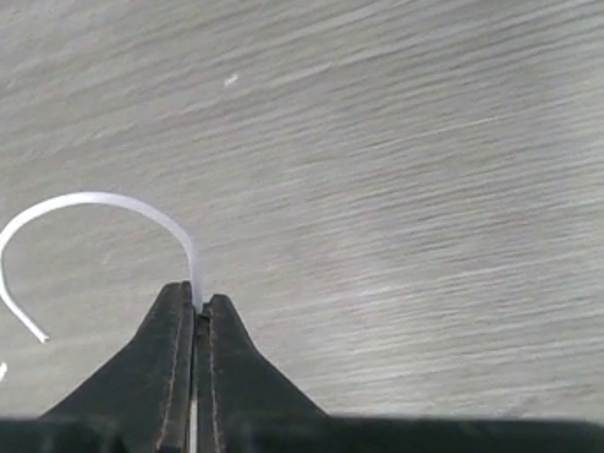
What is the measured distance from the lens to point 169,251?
0.274m

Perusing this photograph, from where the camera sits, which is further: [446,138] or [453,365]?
[453,365]

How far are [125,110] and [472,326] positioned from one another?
0.505 feet

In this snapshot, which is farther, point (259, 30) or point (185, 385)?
point (259, 30)

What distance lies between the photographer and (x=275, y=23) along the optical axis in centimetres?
24.5

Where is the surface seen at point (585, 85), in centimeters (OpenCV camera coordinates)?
(9.1, -4.6, 23.6)

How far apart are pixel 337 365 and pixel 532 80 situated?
0.126 m

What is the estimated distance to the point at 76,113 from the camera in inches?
10.46

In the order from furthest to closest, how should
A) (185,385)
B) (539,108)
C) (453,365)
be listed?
(453,365)
(539,108)
(185,385)

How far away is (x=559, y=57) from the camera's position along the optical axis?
0.770 feet

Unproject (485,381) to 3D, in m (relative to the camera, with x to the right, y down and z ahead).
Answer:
(0.067, 0.058, 0.267)

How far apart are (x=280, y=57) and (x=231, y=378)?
174 mm

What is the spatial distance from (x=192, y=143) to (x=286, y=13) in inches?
2.33

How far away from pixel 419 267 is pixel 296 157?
0.060 metres

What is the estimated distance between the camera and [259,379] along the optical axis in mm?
95

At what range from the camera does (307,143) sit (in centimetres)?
25.5

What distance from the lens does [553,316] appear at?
0.257 m

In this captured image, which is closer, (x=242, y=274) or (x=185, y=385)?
(x=185, y=385)

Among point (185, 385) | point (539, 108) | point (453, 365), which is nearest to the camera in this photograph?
point (185, 385)

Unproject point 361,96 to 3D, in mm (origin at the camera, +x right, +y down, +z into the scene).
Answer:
(20, -46, 247)

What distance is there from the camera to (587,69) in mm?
234

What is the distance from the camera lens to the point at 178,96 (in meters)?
0.257

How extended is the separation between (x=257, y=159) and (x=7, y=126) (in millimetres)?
107
